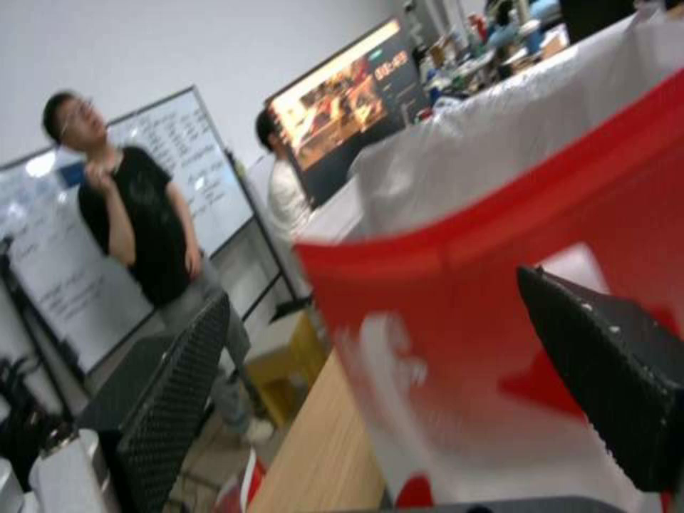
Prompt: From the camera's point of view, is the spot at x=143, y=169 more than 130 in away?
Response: No

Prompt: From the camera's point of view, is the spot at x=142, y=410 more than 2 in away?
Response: Yes

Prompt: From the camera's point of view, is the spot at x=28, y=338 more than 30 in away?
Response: Yes

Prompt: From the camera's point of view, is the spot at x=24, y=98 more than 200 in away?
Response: No

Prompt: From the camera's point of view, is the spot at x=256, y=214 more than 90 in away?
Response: Yes

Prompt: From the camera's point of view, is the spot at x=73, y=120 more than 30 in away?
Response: Yes

